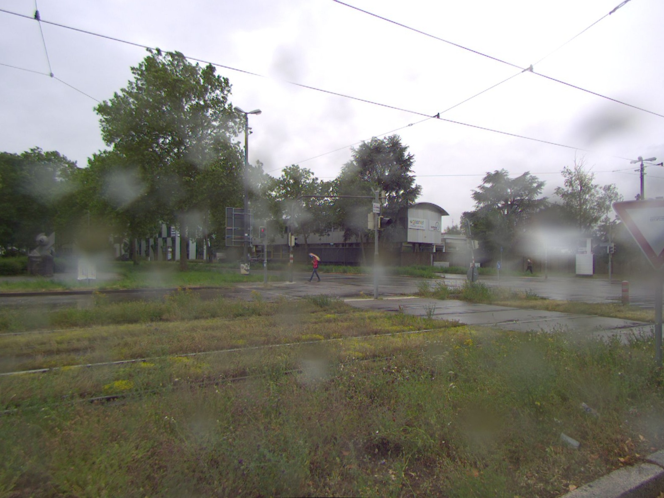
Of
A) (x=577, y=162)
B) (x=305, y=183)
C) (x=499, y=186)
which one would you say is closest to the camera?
(x=577, y=162)

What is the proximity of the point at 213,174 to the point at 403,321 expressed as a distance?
2519cm

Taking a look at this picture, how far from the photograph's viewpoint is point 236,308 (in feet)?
32.6

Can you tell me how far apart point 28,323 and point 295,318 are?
5224 mm

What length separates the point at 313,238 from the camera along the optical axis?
7276 cm

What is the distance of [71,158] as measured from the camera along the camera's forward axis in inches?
2599

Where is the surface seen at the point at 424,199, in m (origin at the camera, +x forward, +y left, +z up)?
(61.74, -13.88, 7.15)

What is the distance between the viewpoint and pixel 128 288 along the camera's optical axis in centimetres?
1568

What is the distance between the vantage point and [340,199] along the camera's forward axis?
49037mm

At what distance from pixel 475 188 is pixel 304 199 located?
132ft

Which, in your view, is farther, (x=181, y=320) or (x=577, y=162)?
(x=181, y=320)

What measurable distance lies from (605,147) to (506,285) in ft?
38.8

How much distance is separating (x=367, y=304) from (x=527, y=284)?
7891mm

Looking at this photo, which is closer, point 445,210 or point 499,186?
point 445,210

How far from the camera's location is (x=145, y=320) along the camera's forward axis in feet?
26.9

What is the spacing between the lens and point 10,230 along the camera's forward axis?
150 feet

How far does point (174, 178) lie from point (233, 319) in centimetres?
3211

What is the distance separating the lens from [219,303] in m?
10.5

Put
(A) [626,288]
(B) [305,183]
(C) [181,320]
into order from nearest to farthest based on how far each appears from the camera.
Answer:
(C) [181,320], (A) [626,288], (B) [305,183]

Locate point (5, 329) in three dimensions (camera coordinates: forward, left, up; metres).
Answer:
(7.20, 5.83, -1.38)

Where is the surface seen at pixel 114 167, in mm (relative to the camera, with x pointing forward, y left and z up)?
(32465, 17417, 6240)

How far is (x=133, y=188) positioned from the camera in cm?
3309

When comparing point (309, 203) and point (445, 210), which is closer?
point (309, 203)
